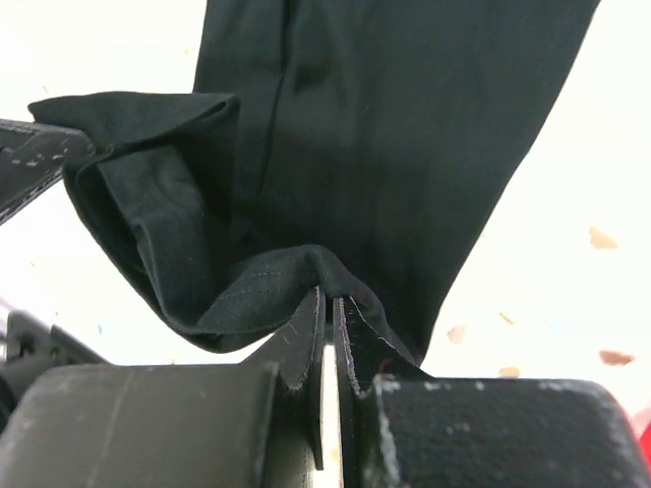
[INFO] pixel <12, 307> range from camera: 48.9 cm
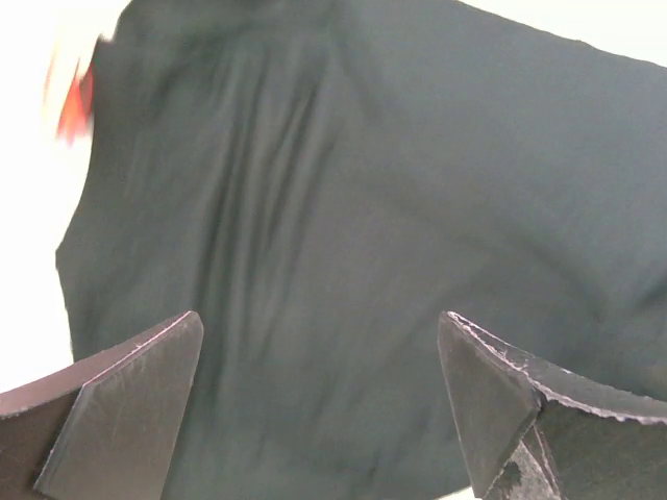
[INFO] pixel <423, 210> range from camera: 34.6 cm
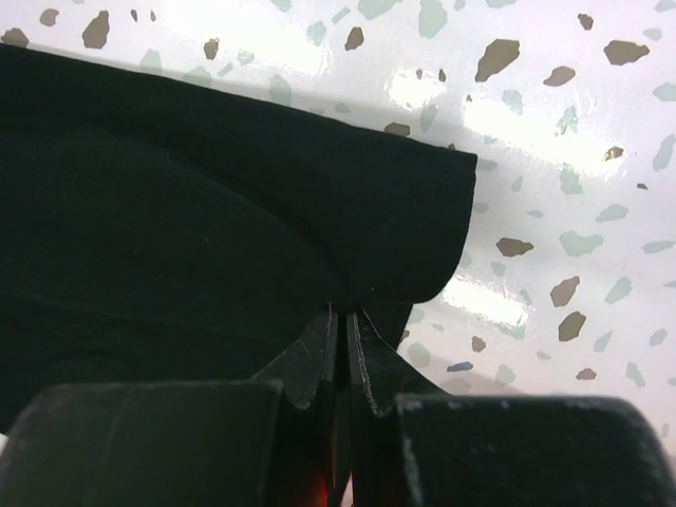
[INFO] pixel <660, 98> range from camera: 20.0 cm
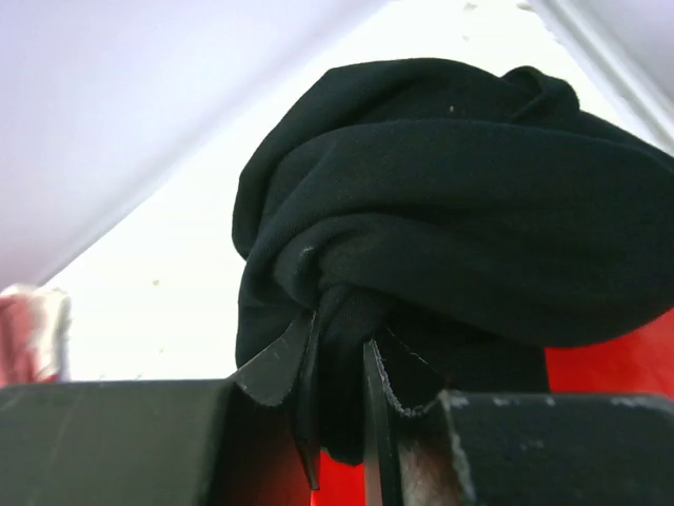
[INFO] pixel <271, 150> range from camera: 13.7 cm
